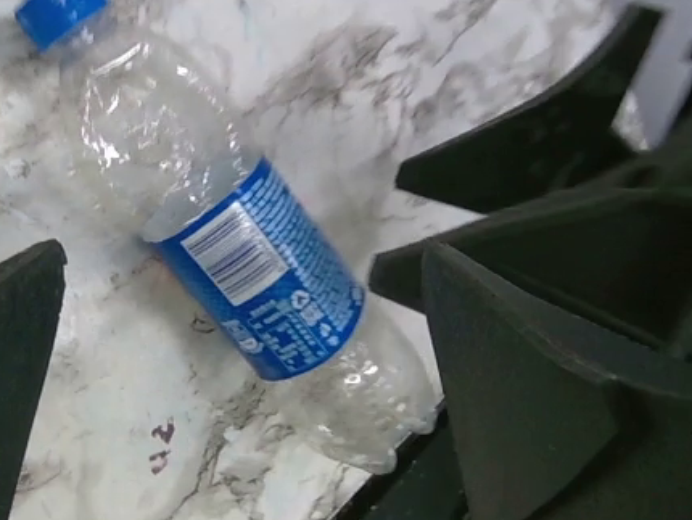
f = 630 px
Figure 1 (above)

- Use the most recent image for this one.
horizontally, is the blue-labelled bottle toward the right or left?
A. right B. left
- B.
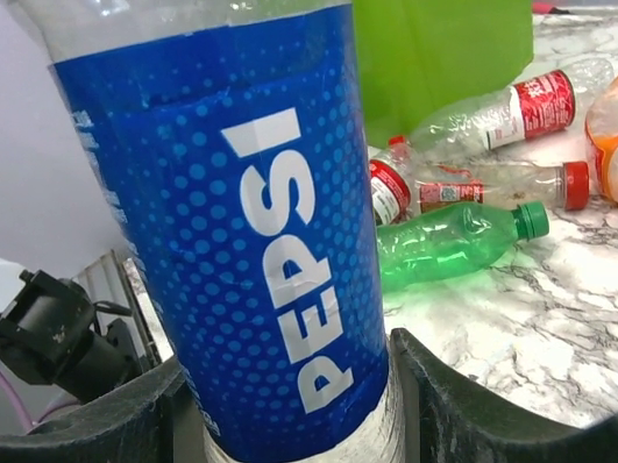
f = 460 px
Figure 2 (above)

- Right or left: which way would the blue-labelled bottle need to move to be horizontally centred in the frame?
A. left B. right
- B.
